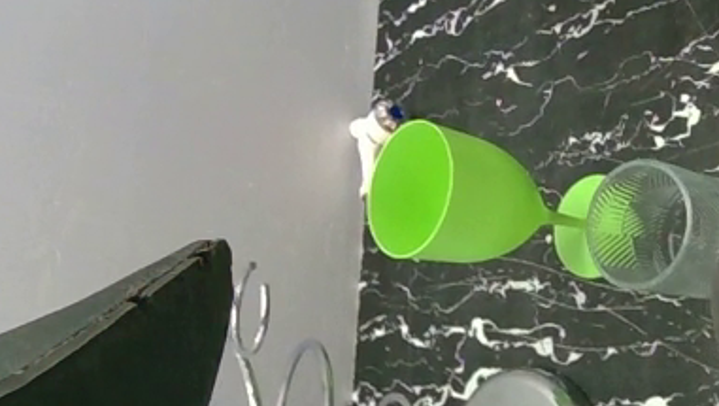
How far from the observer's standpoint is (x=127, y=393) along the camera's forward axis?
11.5 cm

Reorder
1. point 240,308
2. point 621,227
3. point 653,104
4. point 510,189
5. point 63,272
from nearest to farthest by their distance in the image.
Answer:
1. point 621,227
2. point 510,189
3. point 653,104
4. point 63,272
5. point 240,308

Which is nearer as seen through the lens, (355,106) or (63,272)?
(63,272)

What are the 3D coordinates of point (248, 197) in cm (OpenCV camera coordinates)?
(-9.8, -0.6, 77.2)

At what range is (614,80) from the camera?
0.576 m

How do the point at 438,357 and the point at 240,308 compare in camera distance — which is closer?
the point at 438,357

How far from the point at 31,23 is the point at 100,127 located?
0.097 meters

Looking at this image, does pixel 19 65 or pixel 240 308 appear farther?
pixel 240 308

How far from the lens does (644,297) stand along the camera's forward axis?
526 millimetres

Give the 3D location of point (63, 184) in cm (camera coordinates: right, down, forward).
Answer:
(-23.1, -1.6, 68.8)

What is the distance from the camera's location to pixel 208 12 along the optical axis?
775mm

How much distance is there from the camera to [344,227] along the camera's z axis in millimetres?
825

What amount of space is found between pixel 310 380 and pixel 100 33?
35.9 cm

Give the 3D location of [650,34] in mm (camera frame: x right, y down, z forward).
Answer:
(207, -120, 554)

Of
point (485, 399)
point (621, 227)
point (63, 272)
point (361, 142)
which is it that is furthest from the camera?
point (361, 142)

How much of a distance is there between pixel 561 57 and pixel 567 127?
60 mm

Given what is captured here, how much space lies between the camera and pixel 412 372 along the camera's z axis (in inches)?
28.56

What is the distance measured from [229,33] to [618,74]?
37.8 cm

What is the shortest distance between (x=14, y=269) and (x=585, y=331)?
1.412ft

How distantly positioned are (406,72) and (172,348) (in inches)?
27.62

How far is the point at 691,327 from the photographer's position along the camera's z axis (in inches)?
19.36

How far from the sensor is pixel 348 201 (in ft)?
2.726

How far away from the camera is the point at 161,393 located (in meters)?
0.125
